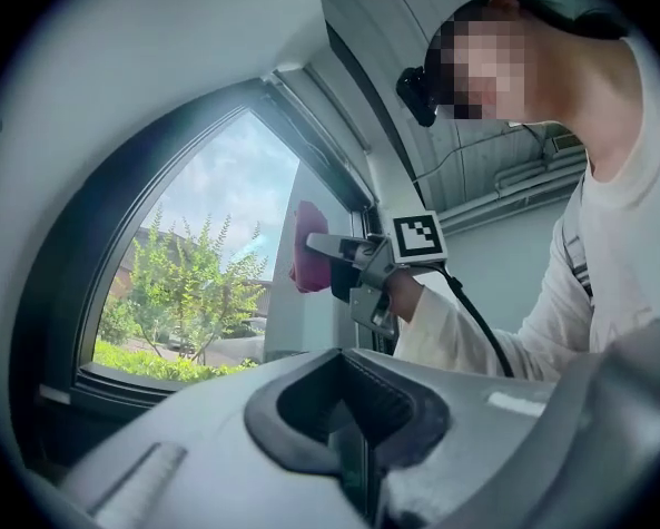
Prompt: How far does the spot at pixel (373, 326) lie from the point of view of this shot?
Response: Approx. 0.192 m.

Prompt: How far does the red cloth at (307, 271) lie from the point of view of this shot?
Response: Approx. 0.240 m.

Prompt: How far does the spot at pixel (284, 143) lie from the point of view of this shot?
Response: Approx. 0.560 m.

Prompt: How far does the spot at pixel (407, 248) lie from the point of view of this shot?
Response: Approx. 0.177 m.

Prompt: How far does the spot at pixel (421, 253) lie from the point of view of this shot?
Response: Approx. 0.172 m.

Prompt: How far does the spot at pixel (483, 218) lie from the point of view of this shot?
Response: Approx. 1.673 m.

